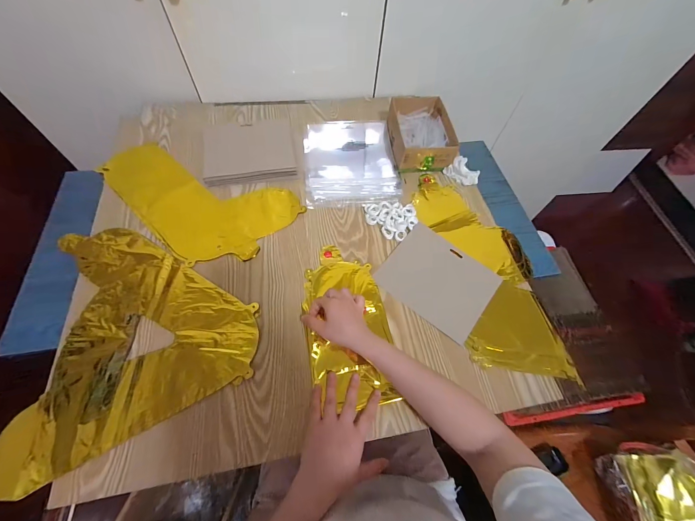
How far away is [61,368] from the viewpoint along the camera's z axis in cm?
43.4

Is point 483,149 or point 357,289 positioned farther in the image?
point 483,149

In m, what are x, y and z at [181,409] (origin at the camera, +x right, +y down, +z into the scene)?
(-0.238, 0.214, 0.423)

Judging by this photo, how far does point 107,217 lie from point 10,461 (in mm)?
396

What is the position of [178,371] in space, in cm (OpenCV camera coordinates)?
(-25.3, 16.8, 44.3)

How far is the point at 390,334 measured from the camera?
1.629ft

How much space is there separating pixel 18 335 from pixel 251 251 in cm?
40.6

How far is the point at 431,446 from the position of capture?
1.808ft

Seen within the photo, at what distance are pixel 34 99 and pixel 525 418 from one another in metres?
1.47

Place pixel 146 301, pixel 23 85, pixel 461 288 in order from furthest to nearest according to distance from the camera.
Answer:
1. pixel 23 85
2. pixel 461 288
3. pixel 146 301

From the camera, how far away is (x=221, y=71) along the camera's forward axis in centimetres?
70.6

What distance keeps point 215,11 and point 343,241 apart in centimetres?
55.9

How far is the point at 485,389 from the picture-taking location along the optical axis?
0.46 m

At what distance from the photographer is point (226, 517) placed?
729 mm

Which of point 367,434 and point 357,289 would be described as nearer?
point 367,434

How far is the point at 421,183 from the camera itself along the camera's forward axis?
2.212 ft

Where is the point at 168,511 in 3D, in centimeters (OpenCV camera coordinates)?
(-51.6, 72.5, 85.0)

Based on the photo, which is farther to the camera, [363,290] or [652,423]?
[652,423]

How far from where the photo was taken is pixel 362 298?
1.657 ft

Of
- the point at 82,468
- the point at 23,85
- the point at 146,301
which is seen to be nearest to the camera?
the point at 82,468

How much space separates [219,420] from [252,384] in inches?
2.44

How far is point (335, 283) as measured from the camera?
20.96 inches

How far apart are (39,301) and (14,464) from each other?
0.27 metres
